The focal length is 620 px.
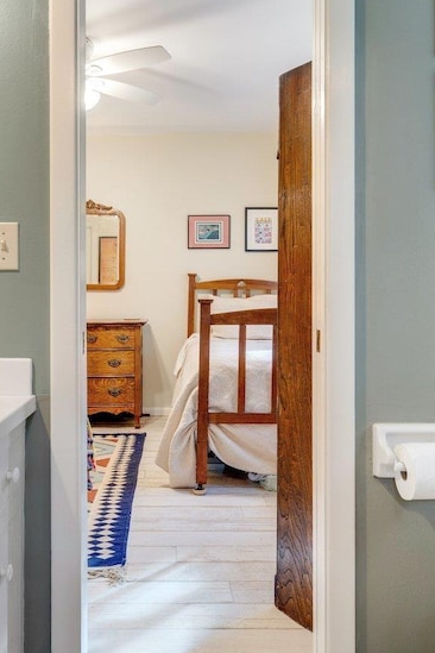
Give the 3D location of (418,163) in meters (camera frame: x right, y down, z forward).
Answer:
(0.52, -0.42, 1.62)

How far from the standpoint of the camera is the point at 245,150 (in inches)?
211

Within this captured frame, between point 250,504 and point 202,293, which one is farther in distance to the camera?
point 202,293

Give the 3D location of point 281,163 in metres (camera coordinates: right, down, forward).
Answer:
(0.22, -0.59, 2.21)

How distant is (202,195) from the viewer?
17.6 feet

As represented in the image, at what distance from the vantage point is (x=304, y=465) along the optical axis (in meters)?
2.11

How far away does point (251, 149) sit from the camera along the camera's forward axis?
17.6 feet

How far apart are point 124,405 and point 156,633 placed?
298cm

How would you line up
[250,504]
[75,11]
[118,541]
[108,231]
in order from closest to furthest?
[75,11], [118,541], [250,504], [108,231]

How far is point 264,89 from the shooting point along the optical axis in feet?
13.8

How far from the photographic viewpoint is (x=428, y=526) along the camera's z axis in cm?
170

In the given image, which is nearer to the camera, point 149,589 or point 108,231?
point 149,589

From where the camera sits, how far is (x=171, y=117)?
4.86 metres

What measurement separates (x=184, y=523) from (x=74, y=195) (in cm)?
189

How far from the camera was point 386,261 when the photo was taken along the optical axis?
163cm

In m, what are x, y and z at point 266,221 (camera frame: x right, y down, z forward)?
(0.42, -0.92, 5.40)

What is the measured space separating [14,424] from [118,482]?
7.15ft

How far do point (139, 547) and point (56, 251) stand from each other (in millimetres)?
1584

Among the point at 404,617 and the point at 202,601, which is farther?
the point at 202,601

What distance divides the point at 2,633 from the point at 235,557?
4.41 feet

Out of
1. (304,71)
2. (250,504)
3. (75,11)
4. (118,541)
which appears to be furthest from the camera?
(250,504)

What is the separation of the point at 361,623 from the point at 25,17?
69.6 inches

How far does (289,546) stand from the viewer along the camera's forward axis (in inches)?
86.0
